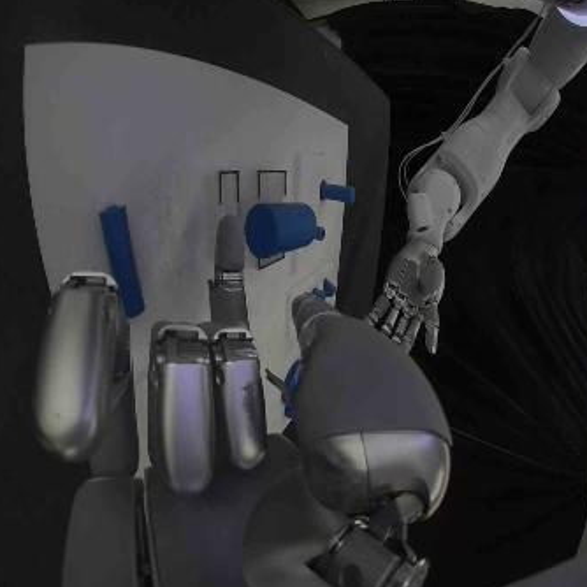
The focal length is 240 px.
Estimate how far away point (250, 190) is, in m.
0.186
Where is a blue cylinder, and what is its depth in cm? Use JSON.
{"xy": [113, 220], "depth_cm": 10.5}
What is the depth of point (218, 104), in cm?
14.3
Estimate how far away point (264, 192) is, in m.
0.194
